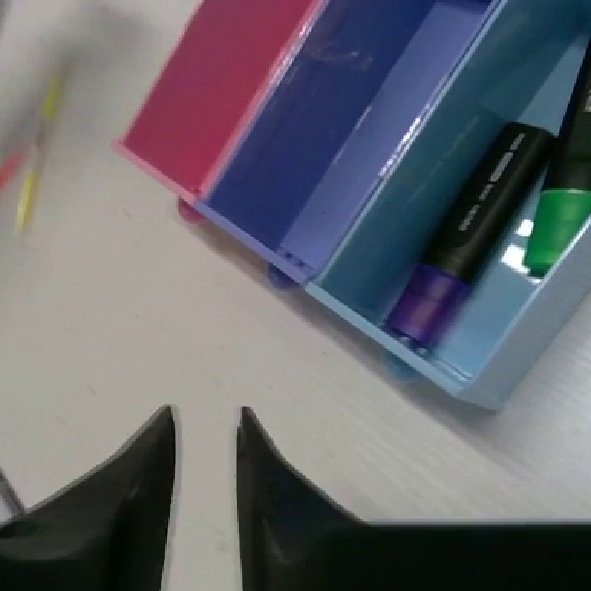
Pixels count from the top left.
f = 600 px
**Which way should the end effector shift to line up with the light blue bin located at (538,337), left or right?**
That's right.

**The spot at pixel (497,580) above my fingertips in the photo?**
No.

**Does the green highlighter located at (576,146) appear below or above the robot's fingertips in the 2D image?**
In the 2D image, the green highlighter located at (576,146) is above the robot's fingertips.

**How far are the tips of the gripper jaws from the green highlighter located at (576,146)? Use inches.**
That's about 7.9 inches.

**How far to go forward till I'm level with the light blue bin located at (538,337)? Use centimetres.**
Around 7.0 centimetres to go.

